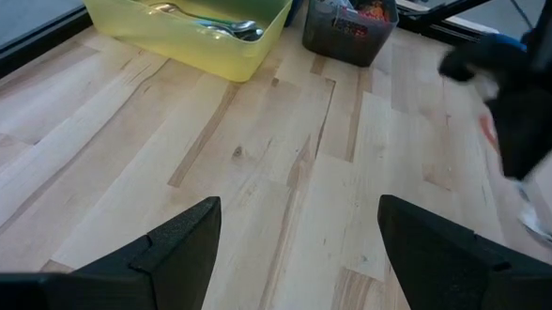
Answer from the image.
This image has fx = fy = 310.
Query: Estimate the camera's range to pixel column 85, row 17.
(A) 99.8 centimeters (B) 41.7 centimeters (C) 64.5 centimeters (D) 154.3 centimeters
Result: (B)
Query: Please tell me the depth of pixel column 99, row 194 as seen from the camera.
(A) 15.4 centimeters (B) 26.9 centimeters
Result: (B)
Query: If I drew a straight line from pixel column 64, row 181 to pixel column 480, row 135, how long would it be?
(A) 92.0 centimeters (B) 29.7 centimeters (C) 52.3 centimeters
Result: (C)
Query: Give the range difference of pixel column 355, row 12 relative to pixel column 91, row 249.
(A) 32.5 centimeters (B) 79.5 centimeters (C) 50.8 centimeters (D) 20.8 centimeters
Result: (D)
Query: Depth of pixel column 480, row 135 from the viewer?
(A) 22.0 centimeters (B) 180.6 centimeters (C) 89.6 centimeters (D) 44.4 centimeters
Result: (D)
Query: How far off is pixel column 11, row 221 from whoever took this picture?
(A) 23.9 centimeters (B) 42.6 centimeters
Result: (A)
